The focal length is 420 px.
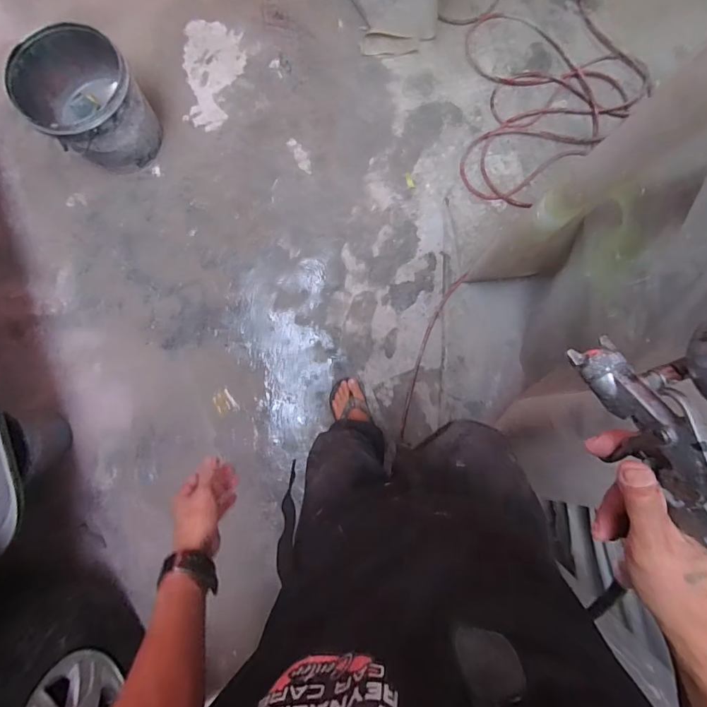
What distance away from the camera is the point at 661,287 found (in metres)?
0.677

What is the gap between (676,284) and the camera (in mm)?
652

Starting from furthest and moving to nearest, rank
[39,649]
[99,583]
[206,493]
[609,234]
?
1. [99,583]
2. [39,649]
3. [609,234]
4. [206,493]

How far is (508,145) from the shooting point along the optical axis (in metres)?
1.336

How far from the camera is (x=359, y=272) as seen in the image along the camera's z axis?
1.345 metres

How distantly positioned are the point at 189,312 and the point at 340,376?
0.516 meters

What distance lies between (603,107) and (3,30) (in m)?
1.972

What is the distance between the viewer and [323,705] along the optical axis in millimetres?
242

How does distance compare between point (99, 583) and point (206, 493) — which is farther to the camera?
point (99, 583)

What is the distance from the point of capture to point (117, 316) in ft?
4.325

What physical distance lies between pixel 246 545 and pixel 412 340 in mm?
765

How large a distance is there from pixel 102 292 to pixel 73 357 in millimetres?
213

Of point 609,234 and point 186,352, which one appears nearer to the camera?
point 609,234

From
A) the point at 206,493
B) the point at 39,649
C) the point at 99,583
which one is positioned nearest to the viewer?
the point at 206,493

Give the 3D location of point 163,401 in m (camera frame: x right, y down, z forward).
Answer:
(-0.579, 0.135, 1.314)

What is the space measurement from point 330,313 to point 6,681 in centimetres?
104.4

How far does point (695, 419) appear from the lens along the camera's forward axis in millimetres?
246

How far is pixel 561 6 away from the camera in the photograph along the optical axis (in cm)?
129.1

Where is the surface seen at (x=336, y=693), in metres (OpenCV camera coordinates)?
(-0.009, 0.178, 0.248)

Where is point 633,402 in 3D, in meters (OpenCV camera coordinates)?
(0.183, 0.030, 0.281)

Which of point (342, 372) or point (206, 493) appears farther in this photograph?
point (342, 372)

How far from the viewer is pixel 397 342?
1.356 metres

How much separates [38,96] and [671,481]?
1.527 meters
